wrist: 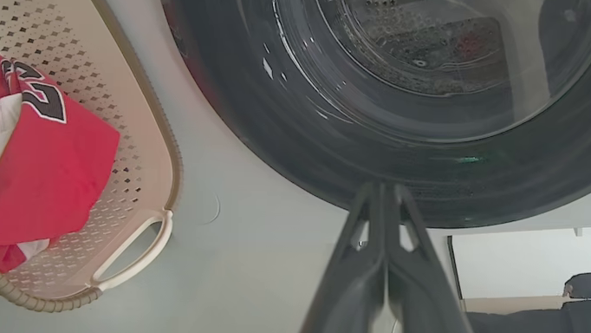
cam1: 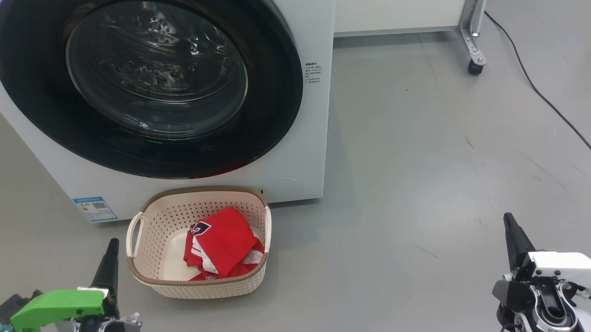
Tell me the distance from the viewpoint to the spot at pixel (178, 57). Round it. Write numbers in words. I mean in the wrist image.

Forty-six centimetres.

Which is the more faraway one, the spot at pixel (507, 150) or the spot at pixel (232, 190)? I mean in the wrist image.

The spot at pixel (232, 190).

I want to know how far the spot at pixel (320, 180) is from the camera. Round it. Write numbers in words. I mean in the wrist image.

Forty-five centimetres.

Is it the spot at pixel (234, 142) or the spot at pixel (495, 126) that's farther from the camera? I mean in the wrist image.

The spot at pixel (234, 142).

